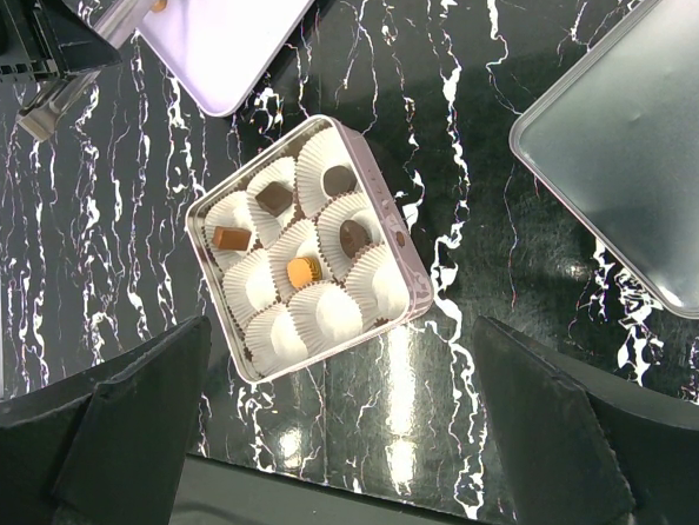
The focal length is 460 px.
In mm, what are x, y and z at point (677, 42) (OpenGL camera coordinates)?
(219, 147, -309)

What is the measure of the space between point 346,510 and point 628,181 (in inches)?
14.34

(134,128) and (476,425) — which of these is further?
(134,128)

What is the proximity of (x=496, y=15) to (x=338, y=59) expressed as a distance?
0.143m

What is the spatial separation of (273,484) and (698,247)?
42.0cm

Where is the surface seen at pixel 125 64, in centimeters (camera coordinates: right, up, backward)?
(-28.0, 24.8, -57.0)

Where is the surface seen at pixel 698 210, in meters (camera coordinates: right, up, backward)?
(0.231, 0.035, -0.304)

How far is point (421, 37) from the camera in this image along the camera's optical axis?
393 millimetres

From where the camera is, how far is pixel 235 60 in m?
0.483

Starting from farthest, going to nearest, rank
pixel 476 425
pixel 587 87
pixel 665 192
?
pixel 476 425
pixel 587 87
pixel 665 192

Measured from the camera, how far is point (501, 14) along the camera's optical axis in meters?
0.363

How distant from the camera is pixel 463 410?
377 millimetres

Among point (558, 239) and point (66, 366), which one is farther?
point (66, 366)

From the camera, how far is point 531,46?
0.353m

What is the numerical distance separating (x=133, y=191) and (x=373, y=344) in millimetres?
361

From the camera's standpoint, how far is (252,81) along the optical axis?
45.9cm

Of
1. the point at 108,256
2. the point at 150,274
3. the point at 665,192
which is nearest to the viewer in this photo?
the point at 665,192

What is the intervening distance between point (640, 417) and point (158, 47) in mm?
600

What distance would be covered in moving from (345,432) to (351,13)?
0.389 m

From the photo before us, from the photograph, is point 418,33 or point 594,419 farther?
point 418,33

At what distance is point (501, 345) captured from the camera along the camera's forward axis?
0.122 metres

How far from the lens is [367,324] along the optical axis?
0.382 m

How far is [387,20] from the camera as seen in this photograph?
1.338 ft
